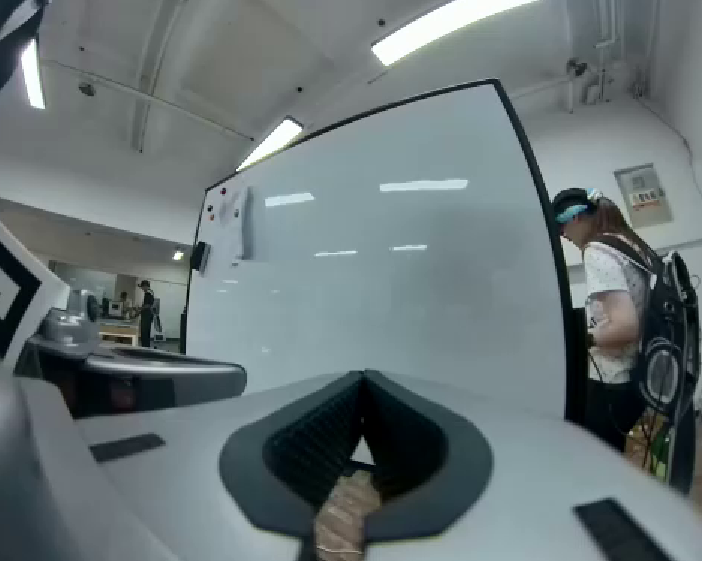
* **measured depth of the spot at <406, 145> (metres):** 0.50
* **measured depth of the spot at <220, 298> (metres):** 0.74
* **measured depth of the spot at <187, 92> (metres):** 1.71
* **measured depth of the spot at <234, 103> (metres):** 1.99
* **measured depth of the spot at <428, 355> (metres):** 0.42
